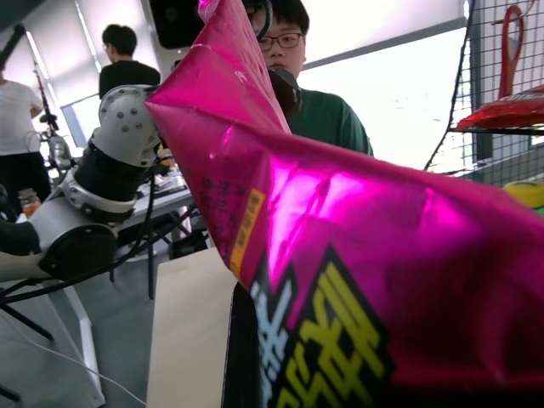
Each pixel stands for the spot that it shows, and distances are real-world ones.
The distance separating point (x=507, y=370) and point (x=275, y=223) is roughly 41 millimeters.
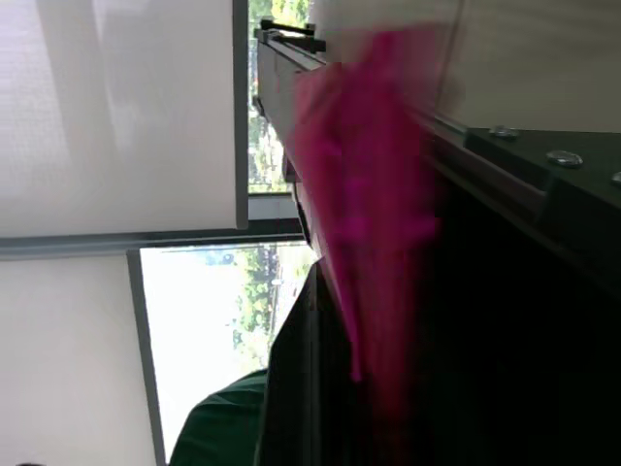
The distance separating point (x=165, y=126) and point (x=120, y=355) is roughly 636 millimeters.
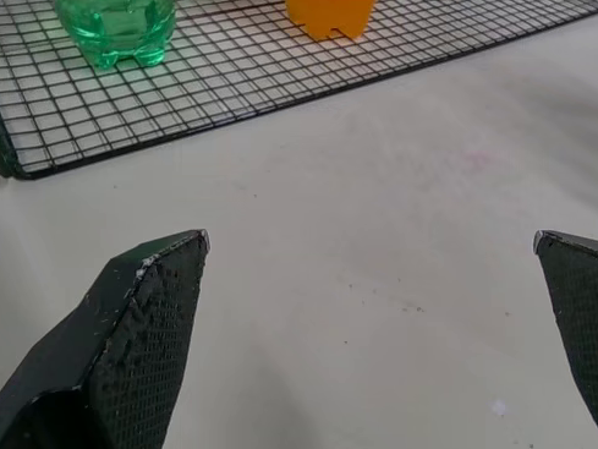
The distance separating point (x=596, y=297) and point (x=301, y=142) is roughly 187 millimeters.
